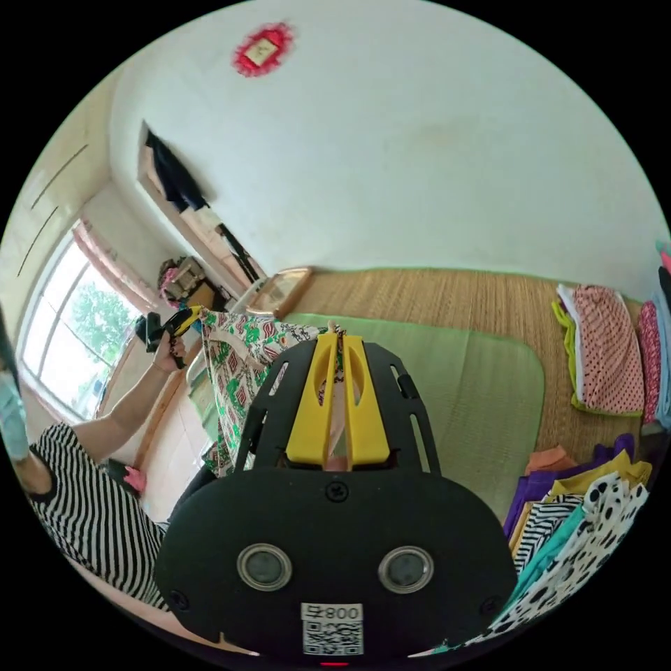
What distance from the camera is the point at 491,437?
0.31m

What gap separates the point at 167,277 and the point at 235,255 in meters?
1.47

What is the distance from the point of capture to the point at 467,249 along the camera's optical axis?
537 millimetres

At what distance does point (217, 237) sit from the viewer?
1.45 metres

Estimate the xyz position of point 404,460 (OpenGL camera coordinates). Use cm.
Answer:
(2.2, -4.0, -5.7)

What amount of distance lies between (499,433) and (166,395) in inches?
162.01

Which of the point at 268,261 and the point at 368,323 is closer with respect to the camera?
the point at 368,323

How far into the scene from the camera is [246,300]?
1207 mm

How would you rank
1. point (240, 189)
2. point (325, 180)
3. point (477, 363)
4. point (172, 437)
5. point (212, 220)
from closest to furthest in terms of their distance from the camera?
point (477, 363) < point (325, 180) < point (240, 189) < point (212, 220) < point (172, 437)

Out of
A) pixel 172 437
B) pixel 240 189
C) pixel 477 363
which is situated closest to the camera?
pixel 477 363

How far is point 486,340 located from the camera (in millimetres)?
437

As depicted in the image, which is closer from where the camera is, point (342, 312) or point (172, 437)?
point (342, 312)

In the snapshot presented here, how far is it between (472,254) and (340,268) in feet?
2.00

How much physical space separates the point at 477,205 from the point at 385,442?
2.192 feet

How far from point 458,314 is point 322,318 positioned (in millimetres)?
516

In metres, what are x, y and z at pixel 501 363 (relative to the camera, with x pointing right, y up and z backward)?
(0.405, -0.055, -0.386)

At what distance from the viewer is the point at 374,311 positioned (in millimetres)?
692

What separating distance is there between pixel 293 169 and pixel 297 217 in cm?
23.0

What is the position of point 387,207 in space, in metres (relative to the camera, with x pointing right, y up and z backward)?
(0.169, 0.454, -0.572)

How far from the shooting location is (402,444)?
62 millimetres

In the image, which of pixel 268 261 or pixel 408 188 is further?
pixel 268 261

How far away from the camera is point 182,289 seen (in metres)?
1.90

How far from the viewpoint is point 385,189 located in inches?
20.37
